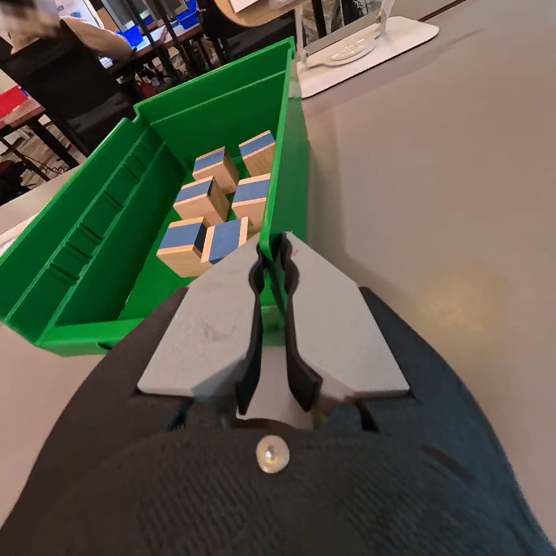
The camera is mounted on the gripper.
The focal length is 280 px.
nearer the camera, the green bin at x=95, y=223 or the surface at x=482, y=388: The surface at x=482, y=388.
deeper object, the surface at x=540, y=242 vs the grey table at x=446, y=216: The grey table at x=446, y=216.
distance between the green bin at x=95, y=223 and the surface at x=200, y=11: 1874 millimetres.
more remote of the surface at x=461, y=373 and the surface at x=200, y=11: The surface at x=200, y=11.
the surface at x=457, y=221 depth: 203 millimetres.
the surface at x=290, y=136 range from camera: 184 millimetres.
the surface at x=531, y=32 z distance from camera: 301 millimetres.
